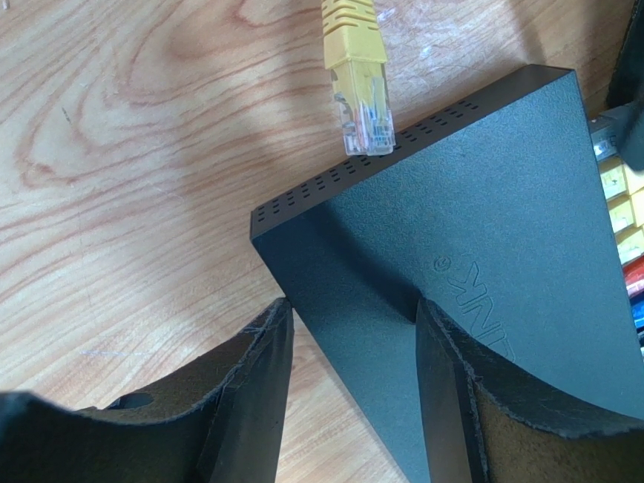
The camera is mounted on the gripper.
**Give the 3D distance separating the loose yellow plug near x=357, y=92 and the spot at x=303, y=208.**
3.6 cm.

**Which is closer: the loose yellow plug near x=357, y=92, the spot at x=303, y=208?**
The loose yellow plug near x=357, y=92.

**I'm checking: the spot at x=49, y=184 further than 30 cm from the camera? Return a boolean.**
False

